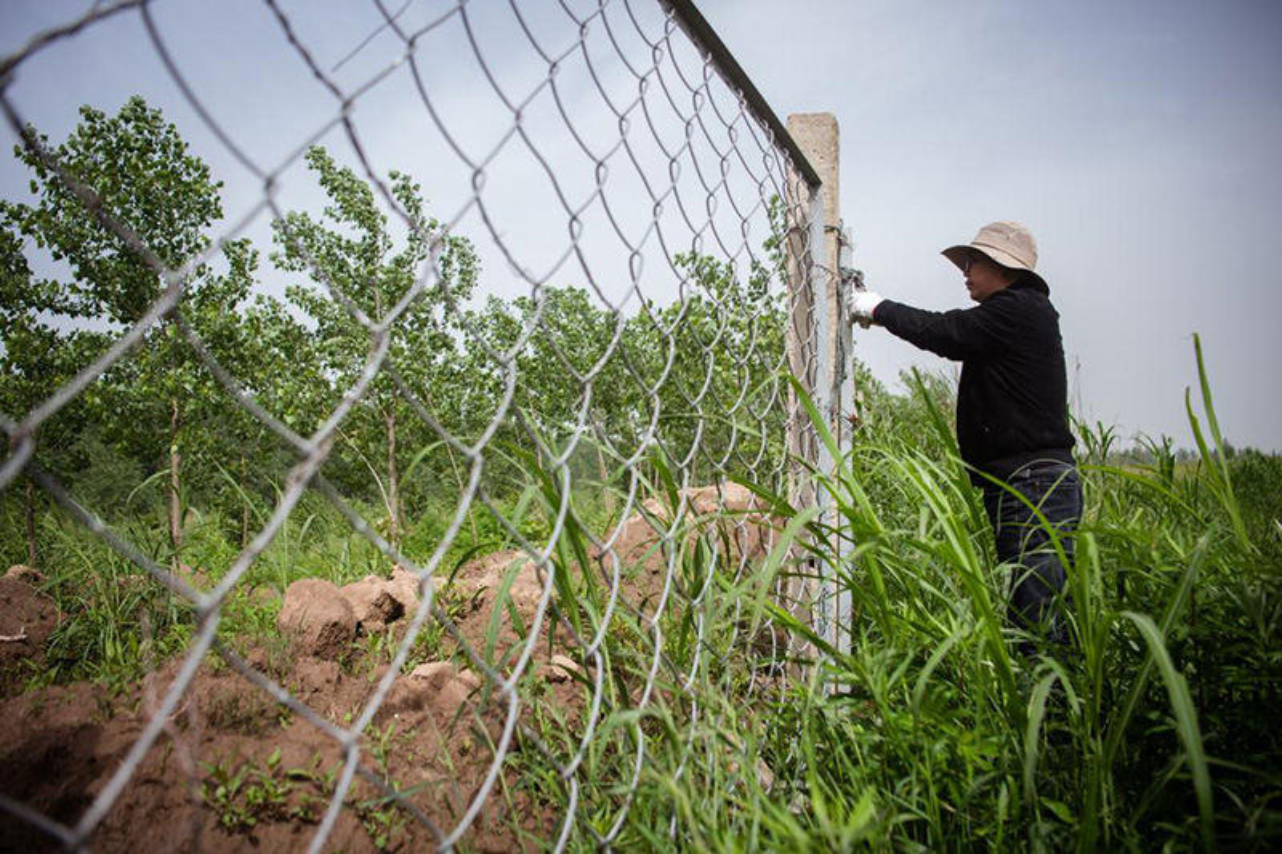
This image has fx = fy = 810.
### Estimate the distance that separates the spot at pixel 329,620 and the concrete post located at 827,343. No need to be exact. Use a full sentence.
The segment joining the spot at pixel 329,620 and the concrete post located at 827,343 has a length of 160 cm.

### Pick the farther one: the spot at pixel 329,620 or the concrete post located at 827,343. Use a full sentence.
From the camera's viewpoint, the farther of the spot at pixel 329,620 and the concrete post located at 827,343 is the concrete post located at 827,343.

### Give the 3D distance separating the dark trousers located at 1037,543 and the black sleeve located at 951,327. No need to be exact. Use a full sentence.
Taking depth into account, the dark trousers located at 1037,543 and the black sleeve located at 951,327 are 82 cm apart.

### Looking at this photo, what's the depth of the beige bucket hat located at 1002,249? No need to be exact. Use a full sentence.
From the viewpoint of this photo, the beige bucket hat located at 1002,249 is 313 cm away.

